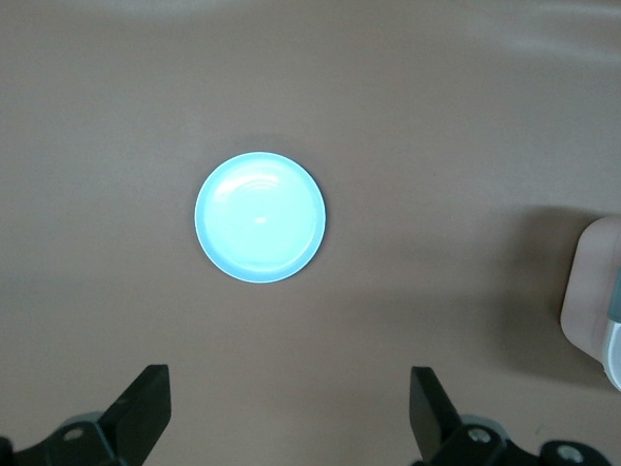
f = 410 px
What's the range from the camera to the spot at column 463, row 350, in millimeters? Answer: Roughly 607 mm from the viewpoint.
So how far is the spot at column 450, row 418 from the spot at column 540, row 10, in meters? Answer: It's about 0.653 m.
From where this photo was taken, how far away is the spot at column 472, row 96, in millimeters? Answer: Maybe 582 mm.
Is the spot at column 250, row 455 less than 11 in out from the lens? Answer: No.
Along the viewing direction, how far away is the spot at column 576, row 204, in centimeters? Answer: Maybe 59.0 cm.
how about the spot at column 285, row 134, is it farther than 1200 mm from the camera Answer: No.
